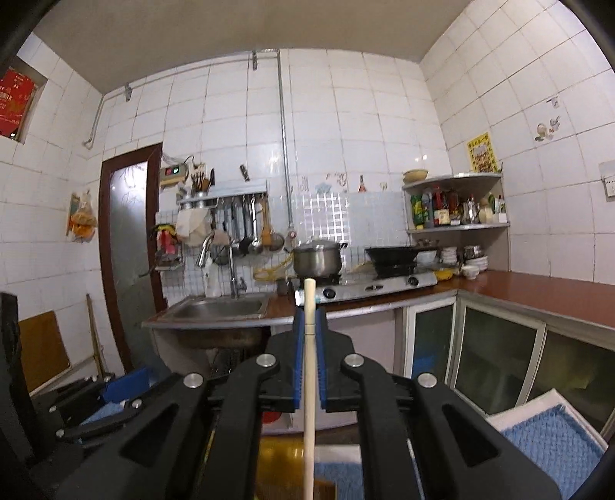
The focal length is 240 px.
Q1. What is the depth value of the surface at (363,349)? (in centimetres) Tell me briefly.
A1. In camera coordinates, the surface at (363,349) has a depth of 103.1 cm.

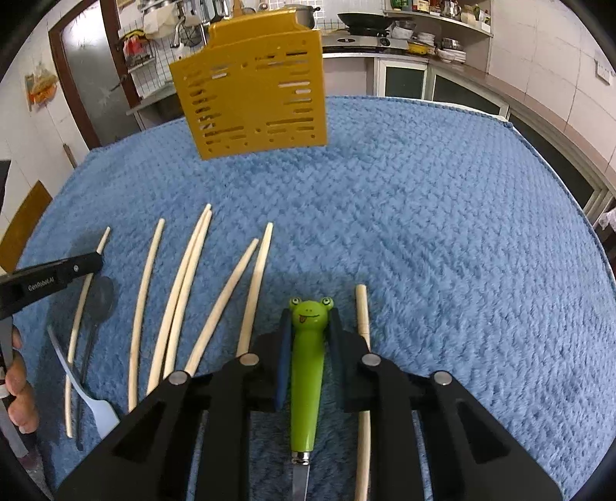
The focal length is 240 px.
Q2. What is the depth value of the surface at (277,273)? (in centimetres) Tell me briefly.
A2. In camera coordinates, the surface at (277,273) has a depth of 15.2 cm.

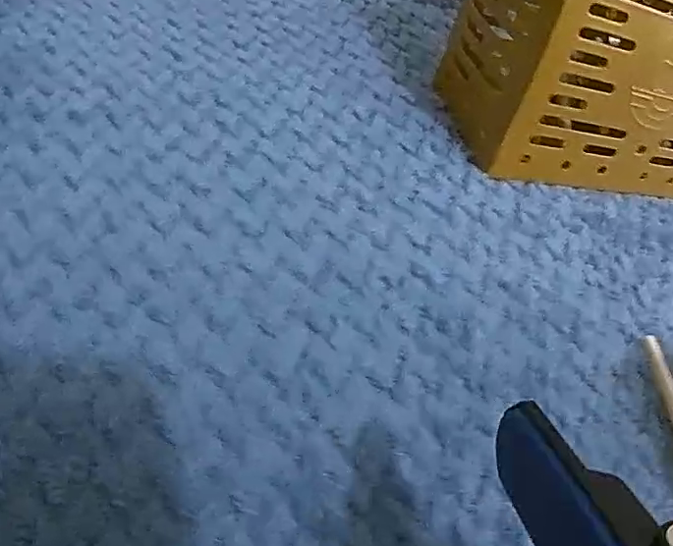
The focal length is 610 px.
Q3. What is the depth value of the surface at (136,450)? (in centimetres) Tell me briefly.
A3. In camera coordinates, the surface at (136,450) has a depth of 14.2 cm.

